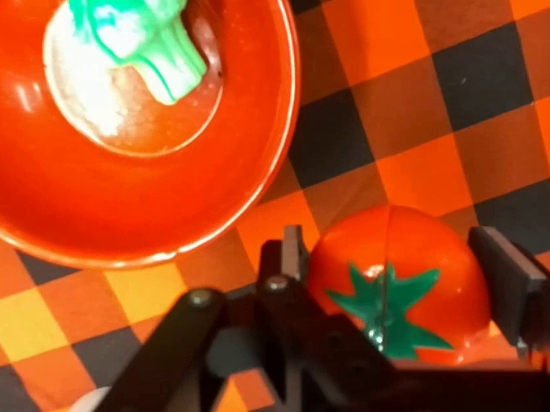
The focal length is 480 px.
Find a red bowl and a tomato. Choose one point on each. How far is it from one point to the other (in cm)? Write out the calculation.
Red bowl: at (94, 207), depth ≈ 23.1 cm
Tomato: at (393, 267), depth ≈ 14.2 cm
Offset across the image ≈ 12.7 cm
Depth offset = 23.1 − 14.2 = 8.9 cm
Straight-line distance = √(offset across the image² + depth offset²) = √(12.7² + 8.9²) = 15.5 cm
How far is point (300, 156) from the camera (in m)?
0.251
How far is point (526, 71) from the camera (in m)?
0.234
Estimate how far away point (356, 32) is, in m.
0.232
